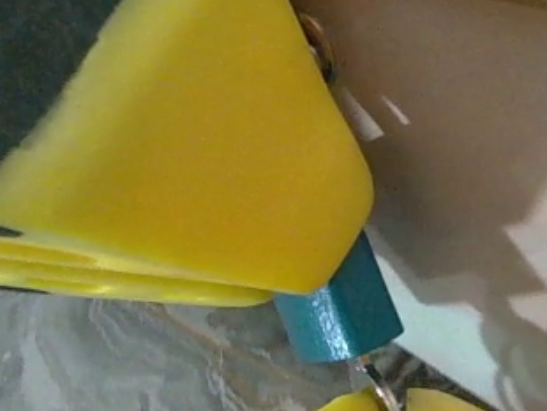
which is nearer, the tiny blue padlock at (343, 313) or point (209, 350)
The tiny blue padlock at (343, 313)

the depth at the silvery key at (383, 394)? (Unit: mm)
90 mm

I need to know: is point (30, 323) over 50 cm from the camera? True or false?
False

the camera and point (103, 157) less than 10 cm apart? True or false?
True

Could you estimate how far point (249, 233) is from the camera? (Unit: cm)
7.2 cm

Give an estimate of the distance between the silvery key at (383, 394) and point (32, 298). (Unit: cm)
14.1 cm

